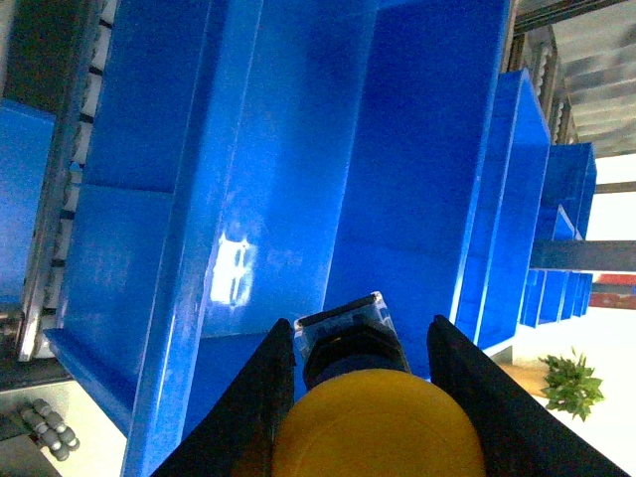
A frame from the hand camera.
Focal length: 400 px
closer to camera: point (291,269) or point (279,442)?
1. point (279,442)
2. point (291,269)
1
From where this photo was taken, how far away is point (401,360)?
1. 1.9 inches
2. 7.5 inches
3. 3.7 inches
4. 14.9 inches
3
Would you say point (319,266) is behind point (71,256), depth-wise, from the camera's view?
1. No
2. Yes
2
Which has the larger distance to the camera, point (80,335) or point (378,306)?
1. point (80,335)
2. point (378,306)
1
